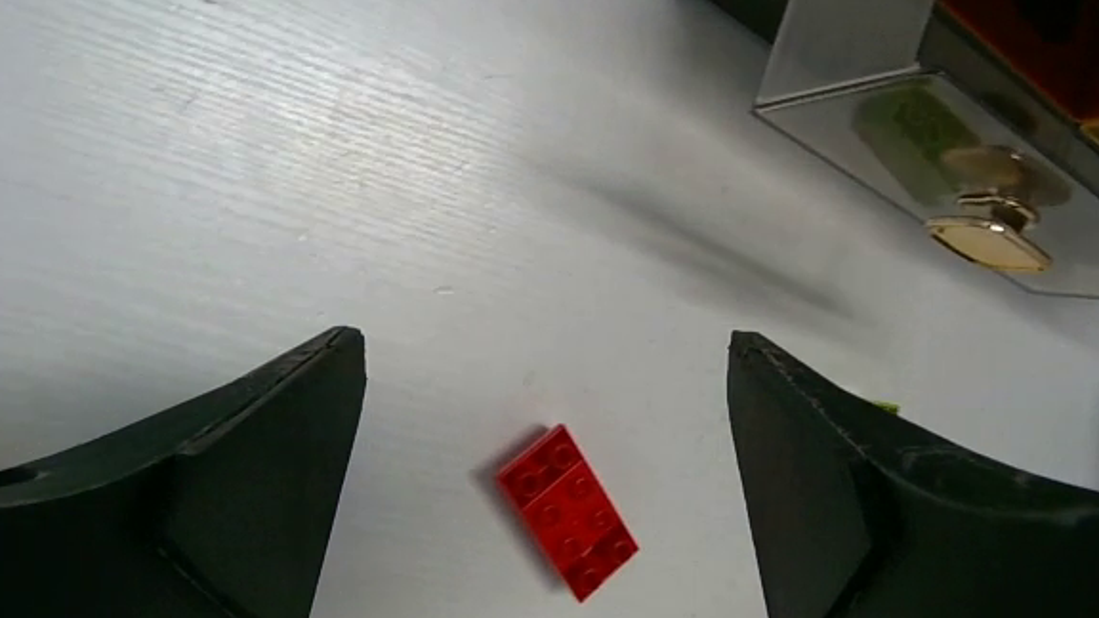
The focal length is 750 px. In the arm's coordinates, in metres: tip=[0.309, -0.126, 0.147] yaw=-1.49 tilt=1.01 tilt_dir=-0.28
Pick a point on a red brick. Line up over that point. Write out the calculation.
Red brick: at (569, 510)
Spot straight below the gripper: (374, 319)
Error right in the image ≈ 0.069 m
Error up in the image ≈ -0.073 m
Image right, in the arm's axes = (cos(yaw), sin(yaw)) = (cos(-1.49), sin(-1.49)) = (0.081, -0.997)
Image up, in the arm's axes = (-sin(yaw), cos(yaw)) = (0.997, 0.081)
Move = error right × image right + error up × image up = 0.069 × (0.081, -0.997) + (-0.073) × (0.997, 0.081) = (-0.067, -0.075) m
New position = tip + move = (0.309, -0.126) + (-0.067, -0.075) = (0.242, -0.201) m
Distance to move = √((-0.067)² + (-0.075)²) = 0.101 m
Lined up to begin with (within 0.02 m)? 0.101 ≥ 0.02, so no
